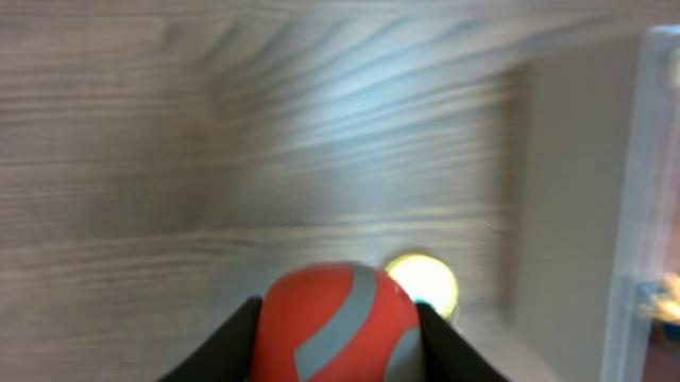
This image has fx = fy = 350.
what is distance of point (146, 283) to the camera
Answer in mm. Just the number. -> 219
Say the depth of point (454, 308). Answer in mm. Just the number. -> 251
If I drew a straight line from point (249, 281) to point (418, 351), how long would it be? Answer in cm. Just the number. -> 17.1
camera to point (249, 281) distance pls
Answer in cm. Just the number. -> 22.7
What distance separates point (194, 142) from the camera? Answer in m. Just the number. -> 0.205
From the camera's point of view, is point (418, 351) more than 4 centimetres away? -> yes
